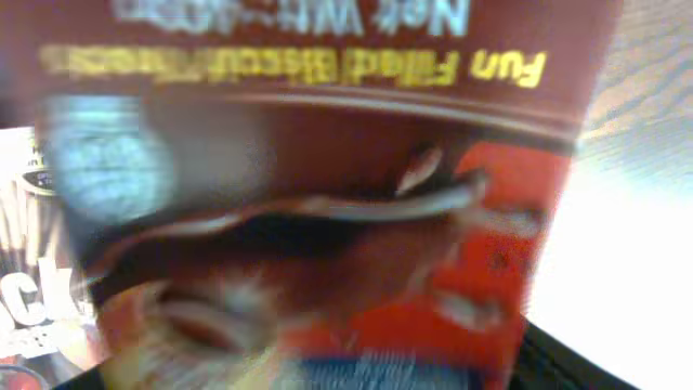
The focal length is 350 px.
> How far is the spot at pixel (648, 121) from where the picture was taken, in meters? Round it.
The spot at pixel (648, 121) sits about 0.28 m away.
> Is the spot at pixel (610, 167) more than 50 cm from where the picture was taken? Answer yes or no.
No
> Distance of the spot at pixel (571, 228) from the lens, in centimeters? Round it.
Approximately 28 cm.
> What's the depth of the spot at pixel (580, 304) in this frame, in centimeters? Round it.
Somewhere near 30 cm.
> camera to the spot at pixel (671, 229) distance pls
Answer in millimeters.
Roughly 320 mm from the viewpoint.
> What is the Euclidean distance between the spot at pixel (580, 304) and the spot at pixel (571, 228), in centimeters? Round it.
Estimated: 7 cm.
